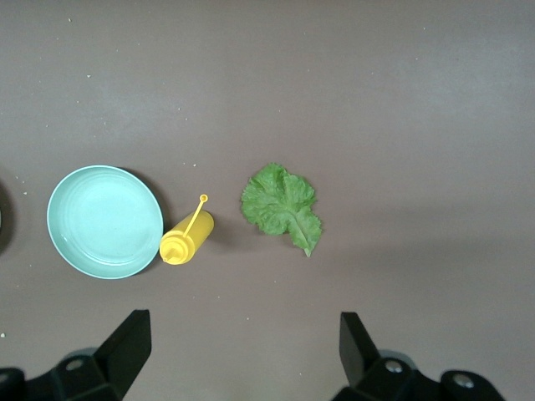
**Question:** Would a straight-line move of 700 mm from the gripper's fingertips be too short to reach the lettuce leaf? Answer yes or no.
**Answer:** No

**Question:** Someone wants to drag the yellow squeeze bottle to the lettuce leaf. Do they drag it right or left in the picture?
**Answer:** Right

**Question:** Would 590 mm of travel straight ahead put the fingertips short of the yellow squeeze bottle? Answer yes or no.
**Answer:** No

